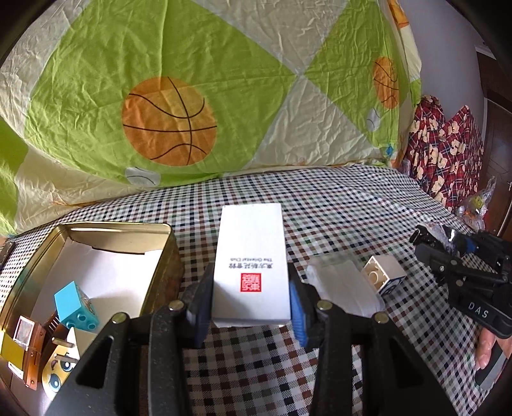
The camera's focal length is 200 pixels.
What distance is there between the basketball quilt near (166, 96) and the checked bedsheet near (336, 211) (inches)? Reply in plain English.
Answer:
Roughly 12.7 in in a straight line.
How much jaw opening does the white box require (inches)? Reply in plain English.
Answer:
Around 1.6 in across.
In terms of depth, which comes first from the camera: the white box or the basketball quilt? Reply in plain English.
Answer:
It looks like the white box is nearer.
